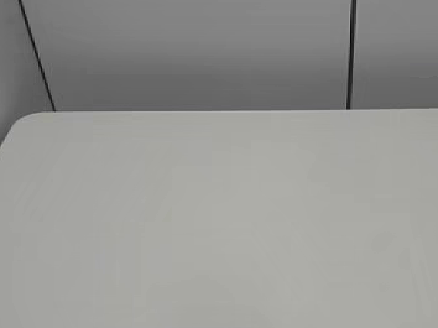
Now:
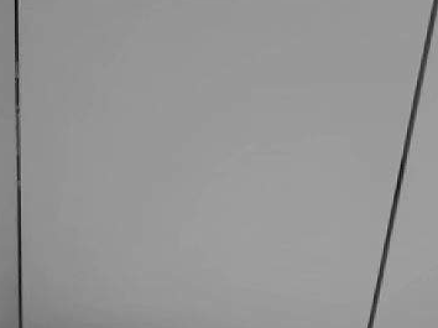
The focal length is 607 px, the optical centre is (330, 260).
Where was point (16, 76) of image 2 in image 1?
out of view
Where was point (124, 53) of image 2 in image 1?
out of view
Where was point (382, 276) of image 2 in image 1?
out of view
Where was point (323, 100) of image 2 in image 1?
out of view
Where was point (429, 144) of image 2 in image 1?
out of view
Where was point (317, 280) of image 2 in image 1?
out of view
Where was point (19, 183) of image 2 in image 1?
out of view
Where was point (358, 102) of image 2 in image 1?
out of view
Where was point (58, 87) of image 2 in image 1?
out of view
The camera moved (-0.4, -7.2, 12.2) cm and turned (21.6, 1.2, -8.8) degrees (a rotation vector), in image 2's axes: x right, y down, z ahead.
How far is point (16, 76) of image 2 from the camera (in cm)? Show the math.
In image 1: out of view, so can't triangulate
Depth by eye ≈ 57.5 cm
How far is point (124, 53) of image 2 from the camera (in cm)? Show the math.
In image 1: out of view, so can't triangulate
Depth by eye ≈ 55.8 cm
